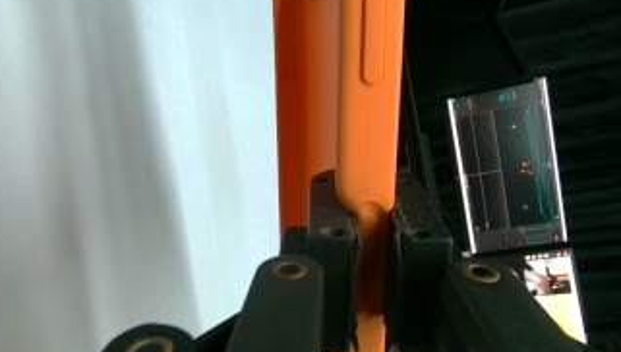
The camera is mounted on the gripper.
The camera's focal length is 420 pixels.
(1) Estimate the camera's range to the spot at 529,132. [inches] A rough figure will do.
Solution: 46
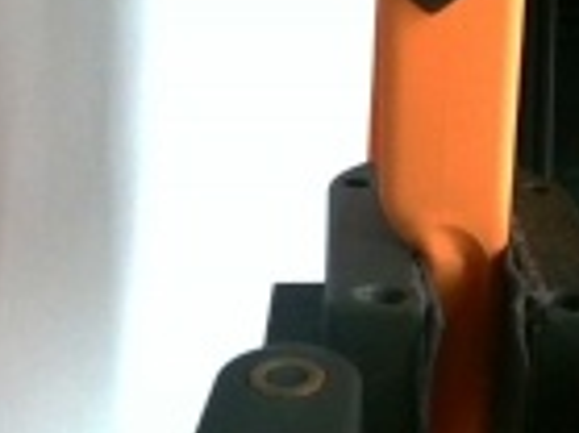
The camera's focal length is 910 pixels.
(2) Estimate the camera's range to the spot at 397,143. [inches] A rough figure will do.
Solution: 3
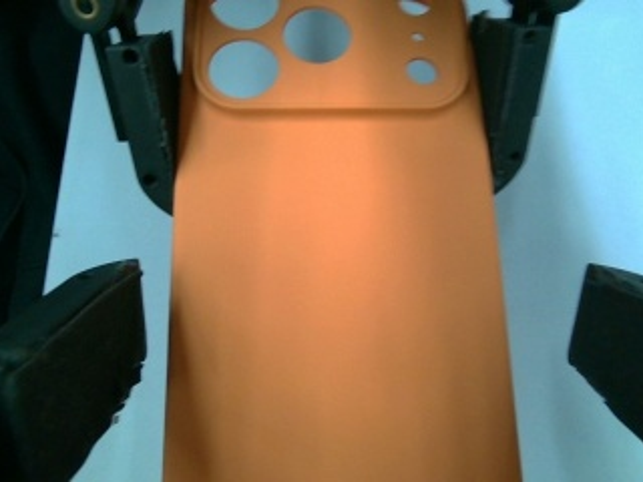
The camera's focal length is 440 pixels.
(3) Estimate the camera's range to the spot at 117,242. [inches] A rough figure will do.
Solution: 7
